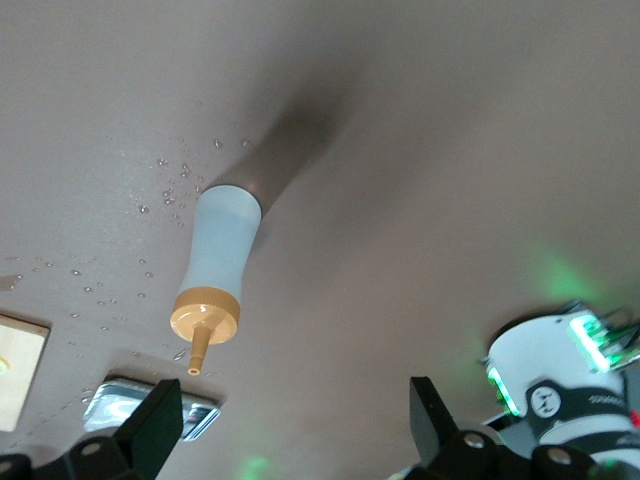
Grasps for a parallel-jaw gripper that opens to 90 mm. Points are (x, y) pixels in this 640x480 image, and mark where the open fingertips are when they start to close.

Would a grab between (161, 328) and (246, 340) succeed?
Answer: Yes

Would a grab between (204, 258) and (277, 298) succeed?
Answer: No

